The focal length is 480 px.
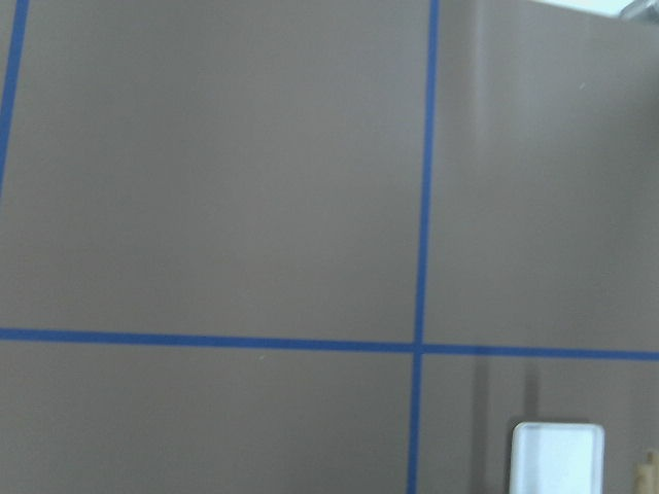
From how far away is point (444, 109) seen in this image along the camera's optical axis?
0.62 metres

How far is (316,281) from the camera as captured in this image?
52.3 cm

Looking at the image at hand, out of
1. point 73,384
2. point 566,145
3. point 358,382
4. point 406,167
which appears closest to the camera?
point 73,384

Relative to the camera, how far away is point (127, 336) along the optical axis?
45.4 centimetres

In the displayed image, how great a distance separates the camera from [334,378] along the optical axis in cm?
50.8

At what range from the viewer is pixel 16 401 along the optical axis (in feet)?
1.37

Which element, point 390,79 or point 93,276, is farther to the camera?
point 390,79

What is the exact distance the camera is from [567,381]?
59.6 cm

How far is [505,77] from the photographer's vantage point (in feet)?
2.12

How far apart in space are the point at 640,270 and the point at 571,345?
169 millimetres

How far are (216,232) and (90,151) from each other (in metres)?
0.15

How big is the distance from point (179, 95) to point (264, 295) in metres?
0.23

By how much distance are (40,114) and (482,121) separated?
0.51 m

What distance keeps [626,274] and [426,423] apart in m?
0.36

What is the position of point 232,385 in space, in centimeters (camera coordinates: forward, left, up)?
(47.6, 9.7, -13.5)

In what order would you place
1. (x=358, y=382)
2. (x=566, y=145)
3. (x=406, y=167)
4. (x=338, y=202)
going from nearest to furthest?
(x=358, y=382), (x=338, y=202), (x=406, y=167), (x=566, y=145)

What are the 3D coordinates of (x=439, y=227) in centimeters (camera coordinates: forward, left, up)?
(58.3, -13.3, 2.7)

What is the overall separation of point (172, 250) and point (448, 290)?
0.32 metres

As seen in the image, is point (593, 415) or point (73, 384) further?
point (593, 415)

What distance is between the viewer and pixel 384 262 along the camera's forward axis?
21.74 inches

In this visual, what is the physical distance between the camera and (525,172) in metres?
0.64

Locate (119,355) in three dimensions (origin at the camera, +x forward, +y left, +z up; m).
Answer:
(0.450, 0.198, -0.100)

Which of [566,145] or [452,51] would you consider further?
[566,145]
